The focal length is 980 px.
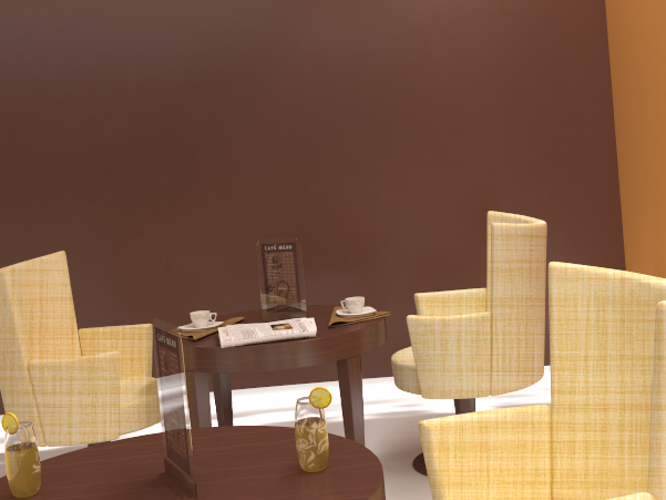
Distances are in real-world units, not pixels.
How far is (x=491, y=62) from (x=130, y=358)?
8.01ft

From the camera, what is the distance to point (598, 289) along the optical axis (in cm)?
230

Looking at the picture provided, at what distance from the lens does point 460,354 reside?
377 centimetres

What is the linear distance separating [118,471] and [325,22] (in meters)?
3.53

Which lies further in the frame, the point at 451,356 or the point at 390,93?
the point at 390,93

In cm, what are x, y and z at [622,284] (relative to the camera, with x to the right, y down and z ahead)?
(66, 8, 225)

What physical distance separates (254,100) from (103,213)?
102 centimetres

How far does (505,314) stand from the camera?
3.77 metres

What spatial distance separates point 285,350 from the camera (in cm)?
350

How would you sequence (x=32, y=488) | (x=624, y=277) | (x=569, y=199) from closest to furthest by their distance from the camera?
(x=32, y=488) < (x=624, y=277) < (x=569, y=199)

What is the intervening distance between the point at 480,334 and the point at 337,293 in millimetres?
1699

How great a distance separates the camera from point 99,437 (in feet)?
12.0

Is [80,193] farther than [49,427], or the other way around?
[80,193]

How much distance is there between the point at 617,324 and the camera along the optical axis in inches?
89.0

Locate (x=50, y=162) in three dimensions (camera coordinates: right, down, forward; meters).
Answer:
(-1.51, -0.47, 5.26)

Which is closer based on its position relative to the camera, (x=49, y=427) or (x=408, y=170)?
(x=49, y=427)

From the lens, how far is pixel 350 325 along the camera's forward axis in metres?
3.73

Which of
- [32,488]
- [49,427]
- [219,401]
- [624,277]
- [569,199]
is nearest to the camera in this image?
[32,488]

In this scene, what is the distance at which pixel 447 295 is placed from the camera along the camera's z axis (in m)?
4.41

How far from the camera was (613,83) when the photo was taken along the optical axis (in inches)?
200

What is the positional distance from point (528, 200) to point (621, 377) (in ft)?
10.1

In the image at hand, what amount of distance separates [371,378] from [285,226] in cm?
98

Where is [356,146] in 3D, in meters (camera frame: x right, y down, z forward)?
(0.13, -0.56, 5.29)
